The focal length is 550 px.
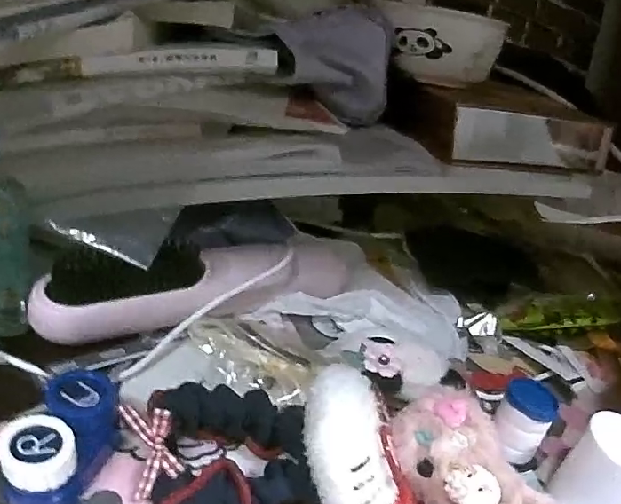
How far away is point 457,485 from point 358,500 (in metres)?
0.041

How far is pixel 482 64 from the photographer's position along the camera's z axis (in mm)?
405

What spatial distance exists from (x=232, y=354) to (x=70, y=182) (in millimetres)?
133

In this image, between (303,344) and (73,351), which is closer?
(73,351)

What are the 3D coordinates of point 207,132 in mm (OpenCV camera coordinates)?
(-61, -75, 328)

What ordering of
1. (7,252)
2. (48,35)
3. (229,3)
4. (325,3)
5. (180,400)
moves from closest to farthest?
1. (180,400)
2. (7,252)
3. (48,35)
4. (229,3)
5. (325,3)

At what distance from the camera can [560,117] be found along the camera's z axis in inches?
15.93

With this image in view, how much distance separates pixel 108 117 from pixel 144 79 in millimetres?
38

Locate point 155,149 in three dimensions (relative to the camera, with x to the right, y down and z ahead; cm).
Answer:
(-8.8, -6.3, 30.8)

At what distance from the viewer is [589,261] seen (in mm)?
370

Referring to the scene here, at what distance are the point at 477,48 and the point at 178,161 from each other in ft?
0.815

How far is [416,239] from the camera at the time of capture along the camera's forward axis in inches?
16.58

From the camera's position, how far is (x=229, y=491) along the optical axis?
0.600 feet

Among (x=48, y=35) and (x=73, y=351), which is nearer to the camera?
(x=73, y=351)

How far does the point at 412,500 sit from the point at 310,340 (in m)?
0.136

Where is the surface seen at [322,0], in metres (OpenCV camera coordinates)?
(0.016, -0.228, 0.455)

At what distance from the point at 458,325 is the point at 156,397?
0.208m

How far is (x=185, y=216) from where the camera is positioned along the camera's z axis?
34.1 centimetres

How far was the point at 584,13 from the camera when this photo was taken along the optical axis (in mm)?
767

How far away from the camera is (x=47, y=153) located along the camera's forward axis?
291mm

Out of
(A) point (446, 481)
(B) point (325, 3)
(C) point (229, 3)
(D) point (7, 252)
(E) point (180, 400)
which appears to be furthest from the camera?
(B) point (325, 3)

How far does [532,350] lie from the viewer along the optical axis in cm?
34.2

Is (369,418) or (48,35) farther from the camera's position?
(48,35)
